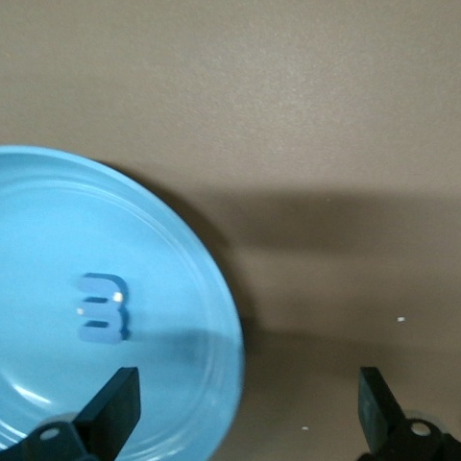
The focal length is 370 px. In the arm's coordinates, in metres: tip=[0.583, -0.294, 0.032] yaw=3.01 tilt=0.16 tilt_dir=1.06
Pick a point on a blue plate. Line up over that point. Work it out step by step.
Blue plate: at (21, 239)
Going straight down, the gripper lands at: (259, 331)
Offset right in the image ≈ -0.122 m
Offset up in the image ≈ 0.053 m
Image right, in the arm's axes = (cos(yaw), sin(yaw)) = (cos(3.01), sin(3.01)) = (-0.991, 0.131)
Image up, in the arm's axes = (-sin(yaw), cos(yaw)) = (-0.131, -0.991)
Move = offset right × image right + offset up × image up = -0.122 × (-0.991, 0.131) + 0.053 × (-0.131, -0.991) = (0.114, -0.069) m
New position = tip + move = (0.583, -0.294) + (0.114, -0.069) = (0.697, -0.363) m
Distance to move = √(0.114² + (-0.069)²) = 0.133 m
Lined up already (within 0.02 m)? 0.133 ≥ 0.02, so no
